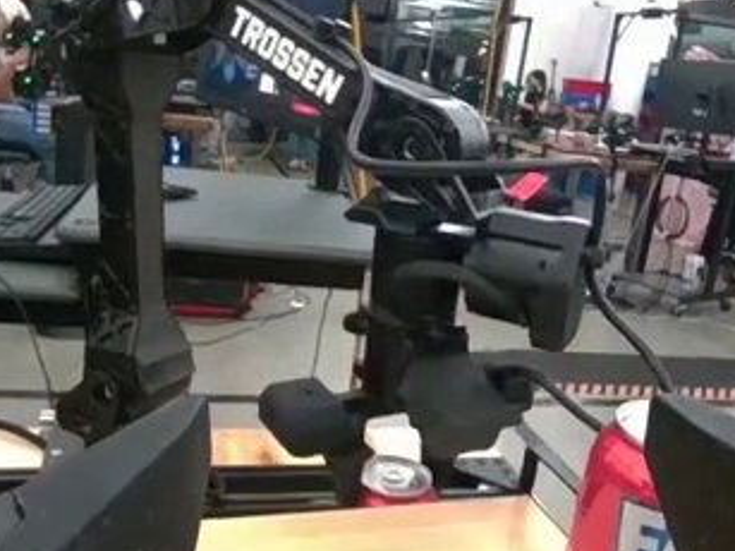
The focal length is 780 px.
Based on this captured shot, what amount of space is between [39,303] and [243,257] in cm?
26.4

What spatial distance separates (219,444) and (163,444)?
2.376 ft

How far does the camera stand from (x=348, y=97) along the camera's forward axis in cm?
48.3

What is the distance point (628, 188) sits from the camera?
16.444 ft

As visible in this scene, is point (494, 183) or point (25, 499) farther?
point (494, 183)

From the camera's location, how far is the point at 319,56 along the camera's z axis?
0.489 metres

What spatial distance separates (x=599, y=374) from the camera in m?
3.374

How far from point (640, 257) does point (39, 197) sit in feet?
13.083

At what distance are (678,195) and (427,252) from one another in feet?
14.553

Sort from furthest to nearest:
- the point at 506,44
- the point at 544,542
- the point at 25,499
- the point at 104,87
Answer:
the point at 506,44 → the point at 104,87 → the point at 544,542 → the point at 25,499

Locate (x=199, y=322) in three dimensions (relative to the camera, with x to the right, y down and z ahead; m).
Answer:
(-0.737, 0.206, 3.382)

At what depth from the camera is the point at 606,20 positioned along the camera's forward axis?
16.935 feet

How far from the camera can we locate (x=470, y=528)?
1.436 ft

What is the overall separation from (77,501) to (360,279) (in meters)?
1.007

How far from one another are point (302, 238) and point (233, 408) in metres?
1.647

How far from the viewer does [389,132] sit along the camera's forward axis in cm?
47.4

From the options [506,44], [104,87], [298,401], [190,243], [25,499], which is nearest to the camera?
[25,499]

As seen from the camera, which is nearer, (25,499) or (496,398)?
(25,499)

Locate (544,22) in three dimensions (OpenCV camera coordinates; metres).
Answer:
(1.197, -1.708, 5.245)

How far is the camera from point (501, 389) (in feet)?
1.579

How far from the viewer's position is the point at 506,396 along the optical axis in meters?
0.481

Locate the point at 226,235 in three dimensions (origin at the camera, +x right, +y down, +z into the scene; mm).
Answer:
(-197, -54, 1072)
